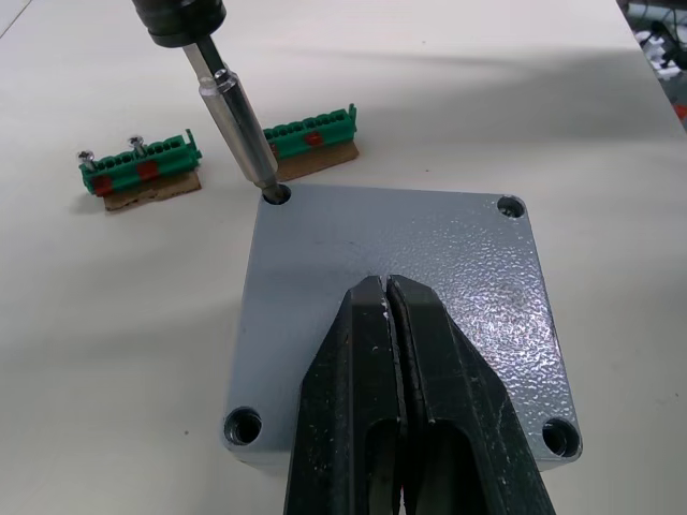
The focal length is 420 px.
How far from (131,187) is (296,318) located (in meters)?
0.119

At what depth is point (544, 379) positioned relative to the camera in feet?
0.309

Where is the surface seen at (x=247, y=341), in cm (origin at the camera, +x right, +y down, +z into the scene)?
(-2.2, 1.9, 9.6)

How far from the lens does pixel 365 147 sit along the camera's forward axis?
199mm

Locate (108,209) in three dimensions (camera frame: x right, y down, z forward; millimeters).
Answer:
(-97, -20, 175)

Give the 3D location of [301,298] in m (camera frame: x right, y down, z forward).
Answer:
(-0.010, 0.010, 0.102)

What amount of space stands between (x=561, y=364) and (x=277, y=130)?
138mm

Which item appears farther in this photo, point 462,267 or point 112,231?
point 112,231

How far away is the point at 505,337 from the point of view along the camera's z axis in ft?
0.325

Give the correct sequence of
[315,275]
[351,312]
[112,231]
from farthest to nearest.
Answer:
[112,231], [315,275], [351,312]

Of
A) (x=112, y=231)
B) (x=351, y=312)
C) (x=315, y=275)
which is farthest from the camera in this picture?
(x=112, y=231)

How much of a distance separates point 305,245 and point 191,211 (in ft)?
0.284

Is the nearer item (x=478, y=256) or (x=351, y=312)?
(x=351, y=312)

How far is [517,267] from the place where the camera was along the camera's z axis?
4.31 inches

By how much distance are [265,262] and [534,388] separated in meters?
0.069

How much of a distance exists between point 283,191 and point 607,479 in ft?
0.373

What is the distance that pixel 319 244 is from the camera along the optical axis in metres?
0.109

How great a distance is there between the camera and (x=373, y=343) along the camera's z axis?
0.227 feet

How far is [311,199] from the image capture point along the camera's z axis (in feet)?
0.383

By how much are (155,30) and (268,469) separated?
10.3cm

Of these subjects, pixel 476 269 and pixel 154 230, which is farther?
pixel 154 230

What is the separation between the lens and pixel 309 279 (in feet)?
0.342

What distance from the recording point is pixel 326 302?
0.102 metres
